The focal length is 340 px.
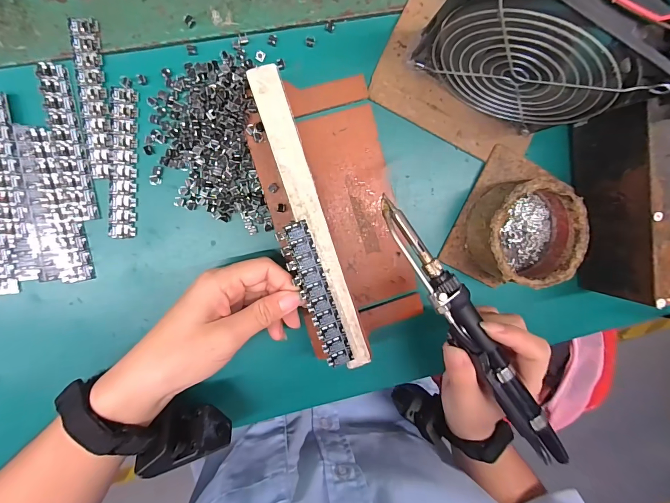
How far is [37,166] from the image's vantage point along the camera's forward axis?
9.38 inches

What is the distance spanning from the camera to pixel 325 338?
0.809ft

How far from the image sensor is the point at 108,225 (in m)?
0.26

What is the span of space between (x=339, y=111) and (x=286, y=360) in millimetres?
218

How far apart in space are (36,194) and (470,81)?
0.32 m

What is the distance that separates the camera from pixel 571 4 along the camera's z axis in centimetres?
15.9

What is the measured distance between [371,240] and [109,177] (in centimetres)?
20.5

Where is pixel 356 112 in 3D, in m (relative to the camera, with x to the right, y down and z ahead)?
(0.017, -0.109, 0.266)

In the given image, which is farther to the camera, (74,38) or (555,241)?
(555,241)

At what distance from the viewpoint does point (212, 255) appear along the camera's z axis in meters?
0.27

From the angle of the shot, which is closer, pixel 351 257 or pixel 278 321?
pixel 278 321

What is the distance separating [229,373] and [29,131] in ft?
0.76

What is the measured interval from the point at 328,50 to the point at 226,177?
126mm

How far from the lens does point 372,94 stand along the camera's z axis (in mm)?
269

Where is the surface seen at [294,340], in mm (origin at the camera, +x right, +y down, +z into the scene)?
(-37, 82, 311)

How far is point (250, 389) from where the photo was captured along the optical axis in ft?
0.96

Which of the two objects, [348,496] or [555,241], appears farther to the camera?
[555,241]

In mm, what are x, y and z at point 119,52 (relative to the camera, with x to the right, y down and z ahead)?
(-156, -144, 244)

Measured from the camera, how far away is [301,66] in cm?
26.3

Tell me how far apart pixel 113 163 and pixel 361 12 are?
22.0 cm

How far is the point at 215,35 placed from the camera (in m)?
0.25
